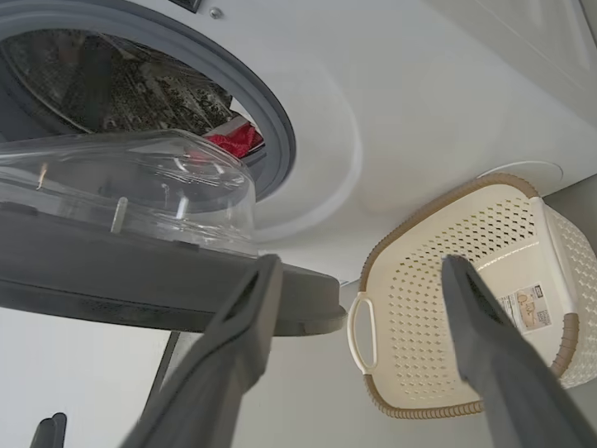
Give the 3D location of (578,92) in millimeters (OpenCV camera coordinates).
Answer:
(265, -124, 348)

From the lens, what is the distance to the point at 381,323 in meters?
0.541

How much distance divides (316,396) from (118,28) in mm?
743

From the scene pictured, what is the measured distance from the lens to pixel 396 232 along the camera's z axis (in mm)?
529

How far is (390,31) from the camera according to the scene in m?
0.266

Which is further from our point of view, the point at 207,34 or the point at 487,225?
the point at 487,225

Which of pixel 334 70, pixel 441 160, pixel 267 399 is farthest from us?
pixel 267 399

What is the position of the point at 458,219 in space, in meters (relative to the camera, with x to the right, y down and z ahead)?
(0.198, -0.005, 0.485)

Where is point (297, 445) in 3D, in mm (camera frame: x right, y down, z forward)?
(0, 448, 850)

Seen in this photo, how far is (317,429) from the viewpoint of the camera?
2.644ft

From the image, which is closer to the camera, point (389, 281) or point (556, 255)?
point (556, 255)

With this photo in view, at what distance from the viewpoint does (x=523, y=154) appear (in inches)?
15.14

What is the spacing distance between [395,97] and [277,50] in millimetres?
102

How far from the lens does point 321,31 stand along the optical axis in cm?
27.2

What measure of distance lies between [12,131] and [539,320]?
2.017 ft

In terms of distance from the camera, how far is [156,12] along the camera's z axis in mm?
296

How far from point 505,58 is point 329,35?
13.6cm

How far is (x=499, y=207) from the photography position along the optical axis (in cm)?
44.2

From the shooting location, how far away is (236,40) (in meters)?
0.311

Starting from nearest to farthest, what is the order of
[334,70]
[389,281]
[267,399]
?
[334,70] → [389,281] → [267,399]

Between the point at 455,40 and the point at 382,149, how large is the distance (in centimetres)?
14.2

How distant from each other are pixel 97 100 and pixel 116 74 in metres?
0.062
